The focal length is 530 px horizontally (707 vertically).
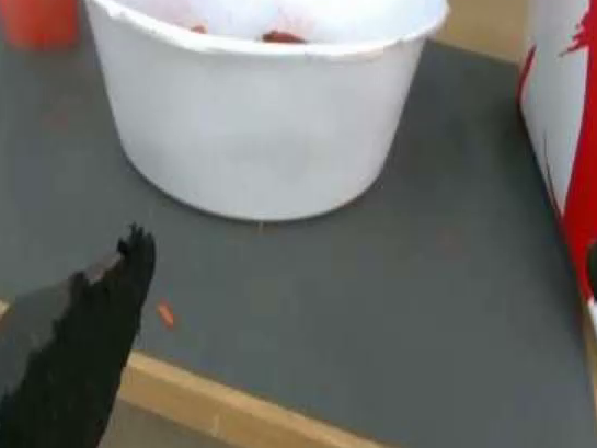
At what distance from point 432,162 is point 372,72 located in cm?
13.3

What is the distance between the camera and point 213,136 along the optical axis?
285mm

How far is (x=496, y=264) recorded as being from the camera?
0.326 meters

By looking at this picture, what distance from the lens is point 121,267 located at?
10.9cm

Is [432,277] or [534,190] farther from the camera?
[534,190]

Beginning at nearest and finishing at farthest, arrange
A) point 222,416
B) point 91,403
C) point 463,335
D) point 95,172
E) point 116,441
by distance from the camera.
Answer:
1. point 91,403
2. point 222,416
3. point 463,335
4. point 95,172
5. point 116,441

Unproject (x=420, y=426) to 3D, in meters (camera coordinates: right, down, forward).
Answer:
(0.057, 0.072, 0.244)

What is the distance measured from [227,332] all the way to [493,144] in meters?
0.266

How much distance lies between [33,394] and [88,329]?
0.016 metres

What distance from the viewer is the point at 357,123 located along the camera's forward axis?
29.8cm

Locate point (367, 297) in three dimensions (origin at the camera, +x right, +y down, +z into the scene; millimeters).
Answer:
(39, 31, 294)

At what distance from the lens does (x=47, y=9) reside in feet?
1.375

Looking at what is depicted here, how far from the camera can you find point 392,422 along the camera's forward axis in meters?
0.244

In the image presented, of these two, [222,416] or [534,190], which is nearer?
[222,416]

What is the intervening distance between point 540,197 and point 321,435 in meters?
0.236

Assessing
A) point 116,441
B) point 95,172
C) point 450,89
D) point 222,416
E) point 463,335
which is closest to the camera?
point 222,416

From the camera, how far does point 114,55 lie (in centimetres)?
28.8

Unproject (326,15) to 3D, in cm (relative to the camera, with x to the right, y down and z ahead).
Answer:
(2.4, -12.8, 44.1)

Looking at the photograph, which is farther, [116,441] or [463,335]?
[116,441]

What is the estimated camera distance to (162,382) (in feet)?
0.814

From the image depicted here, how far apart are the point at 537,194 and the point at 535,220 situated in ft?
0.097

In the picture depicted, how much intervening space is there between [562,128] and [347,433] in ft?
0.586

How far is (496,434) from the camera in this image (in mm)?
246
